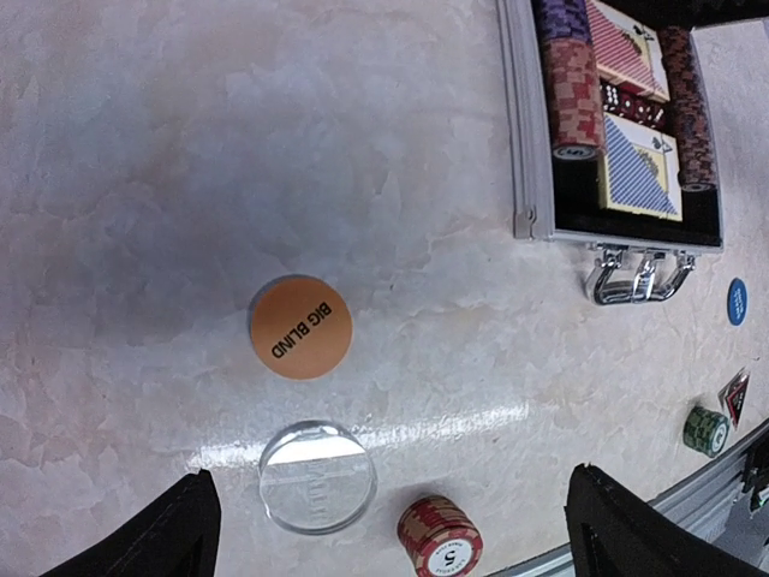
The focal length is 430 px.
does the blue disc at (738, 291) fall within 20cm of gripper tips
no
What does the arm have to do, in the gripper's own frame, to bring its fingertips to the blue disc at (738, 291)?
36.4cm right; 6.2cm down; 23.4cm forward
